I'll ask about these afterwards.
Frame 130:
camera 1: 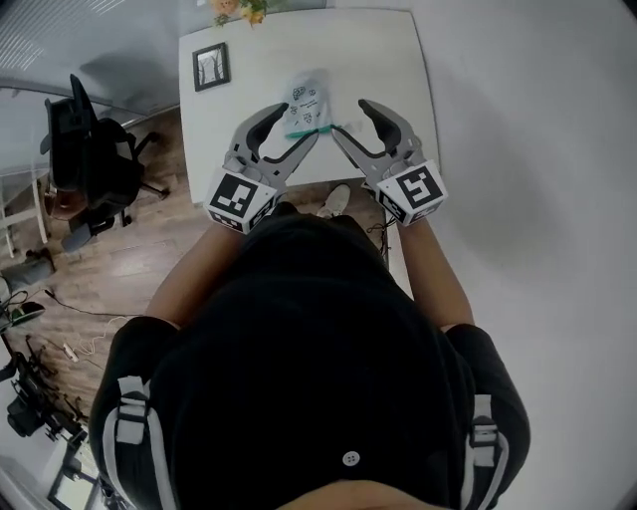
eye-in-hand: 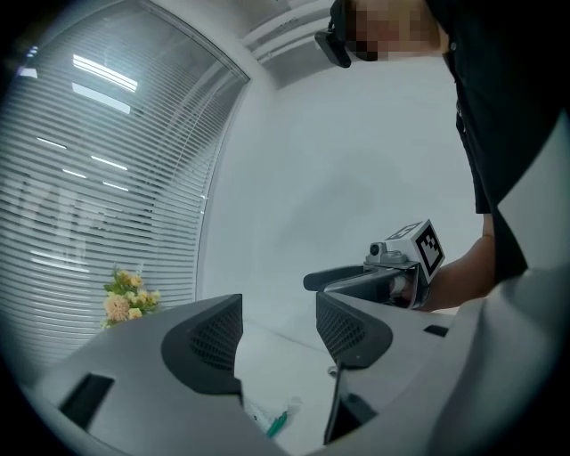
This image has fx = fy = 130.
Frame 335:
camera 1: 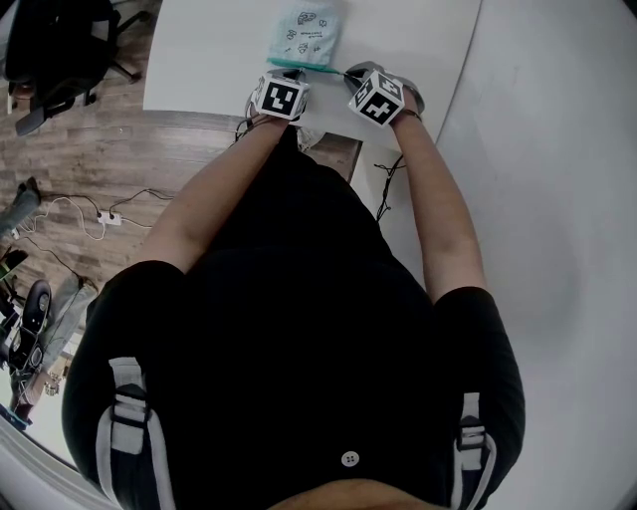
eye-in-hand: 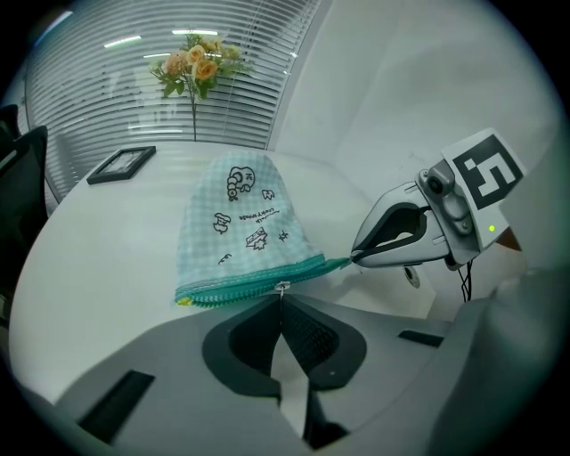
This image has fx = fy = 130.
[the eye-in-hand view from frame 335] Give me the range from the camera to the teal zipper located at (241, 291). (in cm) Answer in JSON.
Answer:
{"estimate_cm": 10.3}
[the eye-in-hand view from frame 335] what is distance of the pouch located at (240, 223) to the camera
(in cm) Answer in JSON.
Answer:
{"estimate_cm": 13.2}
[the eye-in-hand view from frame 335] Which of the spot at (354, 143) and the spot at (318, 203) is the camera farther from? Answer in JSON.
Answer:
{"estimate": "spot at (354, 143)"}
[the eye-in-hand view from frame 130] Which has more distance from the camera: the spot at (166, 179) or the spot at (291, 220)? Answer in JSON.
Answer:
{"estimate": "spot at (291, 220)"}
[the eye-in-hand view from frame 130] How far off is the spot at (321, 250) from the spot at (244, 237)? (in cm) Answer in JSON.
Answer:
{"estimate_cm": 40.4}
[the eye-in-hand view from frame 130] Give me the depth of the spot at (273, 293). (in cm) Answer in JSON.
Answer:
{"estimate_cm": 64.8}
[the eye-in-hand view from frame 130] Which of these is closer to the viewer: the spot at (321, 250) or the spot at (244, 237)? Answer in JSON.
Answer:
{"estimate": "spot at (321, 250)"}
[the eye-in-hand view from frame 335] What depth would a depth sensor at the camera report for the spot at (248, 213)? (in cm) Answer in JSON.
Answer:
{"estimate_cm": 14.1}
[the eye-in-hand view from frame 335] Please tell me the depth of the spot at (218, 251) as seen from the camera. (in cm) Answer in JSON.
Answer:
{"estimate_cm": 11.6}
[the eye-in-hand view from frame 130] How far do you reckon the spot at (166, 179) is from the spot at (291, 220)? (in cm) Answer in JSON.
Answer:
{"estimate_cm": 57.0}
